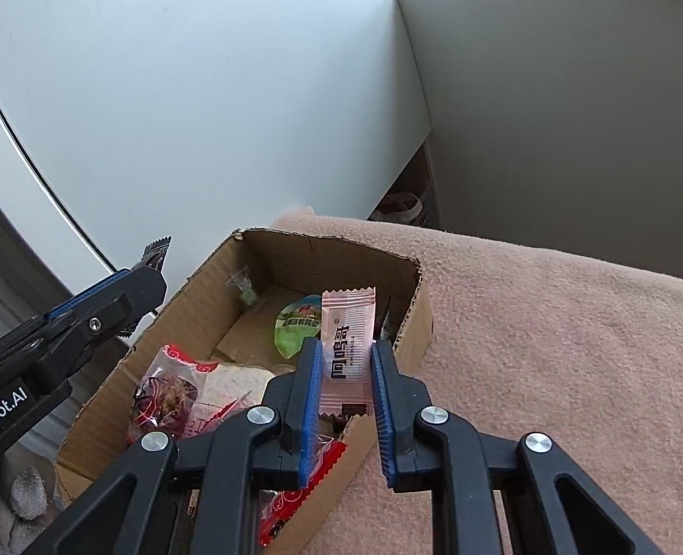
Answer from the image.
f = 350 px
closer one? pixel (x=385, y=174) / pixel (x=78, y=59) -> pixel (x=78, y=59)
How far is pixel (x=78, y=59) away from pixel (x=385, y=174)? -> 19.1in
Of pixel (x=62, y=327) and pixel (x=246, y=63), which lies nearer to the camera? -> pixel (x=62, y=327)
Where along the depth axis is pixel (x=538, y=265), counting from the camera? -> 8.8in
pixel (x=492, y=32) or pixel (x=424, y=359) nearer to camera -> pixel (x=424, y=359)
